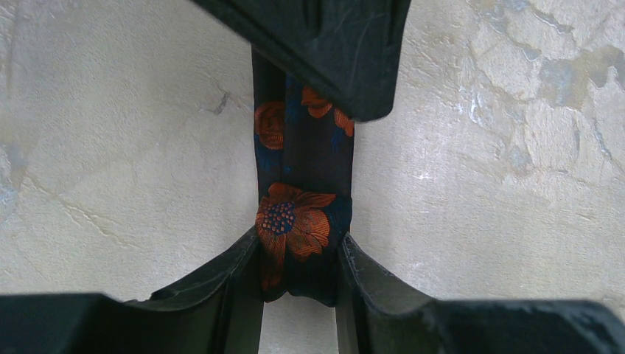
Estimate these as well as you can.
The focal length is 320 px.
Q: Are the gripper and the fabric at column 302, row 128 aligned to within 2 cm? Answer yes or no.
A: No
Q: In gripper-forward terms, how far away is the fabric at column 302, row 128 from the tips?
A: ~0.031 m
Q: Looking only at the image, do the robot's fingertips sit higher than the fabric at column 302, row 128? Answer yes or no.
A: No
